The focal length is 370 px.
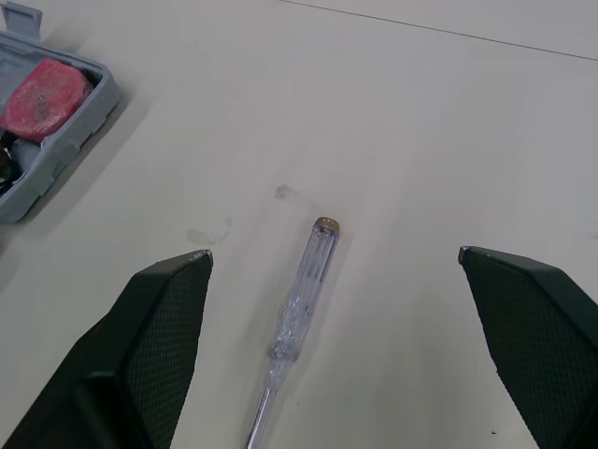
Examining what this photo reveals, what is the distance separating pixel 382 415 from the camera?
0.139 meters

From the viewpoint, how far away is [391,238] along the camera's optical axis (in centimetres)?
17.4

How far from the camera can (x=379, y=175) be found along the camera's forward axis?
0.627 ft

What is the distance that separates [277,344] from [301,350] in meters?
0.010

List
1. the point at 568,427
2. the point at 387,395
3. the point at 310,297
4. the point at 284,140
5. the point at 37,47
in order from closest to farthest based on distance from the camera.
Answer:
the point at 568,427 → the point at 387,395 → the point at 310,297 → the point at 284,140 → the point at 37,47

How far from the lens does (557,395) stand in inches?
2.54

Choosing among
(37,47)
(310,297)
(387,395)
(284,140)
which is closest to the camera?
(387,395)

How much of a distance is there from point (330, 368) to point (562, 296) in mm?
105

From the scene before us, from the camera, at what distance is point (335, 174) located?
19.6 cm

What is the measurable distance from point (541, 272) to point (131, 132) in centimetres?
23.9

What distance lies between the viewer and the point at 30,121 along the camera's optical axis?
0.233 meters

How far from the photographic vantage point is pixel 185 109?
237 millimetres

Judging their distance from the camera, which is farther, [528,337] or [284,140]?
[284,140]

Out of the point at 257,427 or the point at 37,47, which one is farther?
the point at 37,47

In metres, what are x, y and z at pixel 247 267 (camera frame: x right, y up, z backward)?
(-0.026, -0.020, -0.181)

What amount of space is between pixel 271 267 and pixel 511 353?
0.117 m

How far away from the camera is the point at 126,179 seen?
0.221 m

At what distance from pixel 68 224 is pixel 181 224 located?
7.3 centimetres

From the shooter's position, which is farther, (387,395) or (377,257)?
(377,257)

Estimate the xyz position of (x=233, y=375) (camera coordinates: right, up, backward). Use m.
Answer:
(-0.029, -0.064, -0.159)

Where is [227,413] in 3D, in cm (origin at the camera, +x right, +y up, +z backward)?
(-3.0, -7.8, -15.3)

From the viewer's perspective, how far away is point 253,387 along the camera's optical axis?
156 millimetres

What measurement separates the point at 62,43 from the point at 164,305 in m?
0.322
